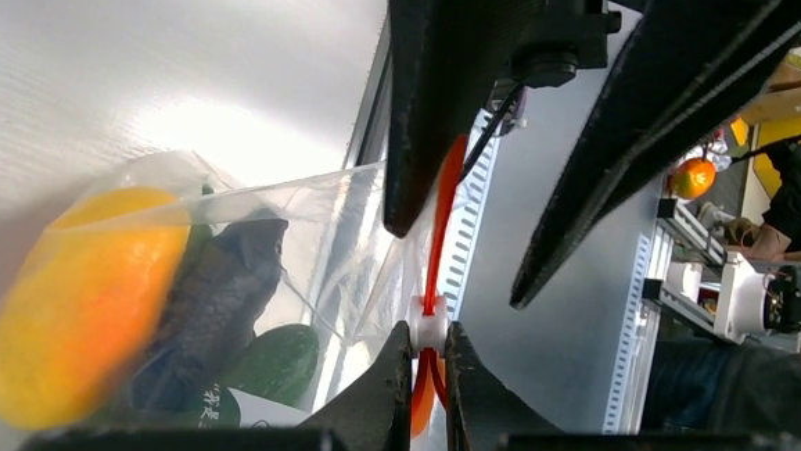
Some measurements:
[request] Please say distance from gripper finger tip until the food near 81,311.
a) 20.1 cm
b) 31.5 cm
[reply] a) 20.1 cm
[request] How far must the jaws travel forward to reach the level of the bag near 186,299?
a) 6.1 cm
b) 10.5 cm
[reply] b) 10.5 cm
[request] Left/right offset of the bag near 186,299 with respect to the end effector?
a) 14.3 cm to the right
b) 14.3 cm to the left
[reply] b) 14.3 cm to the left
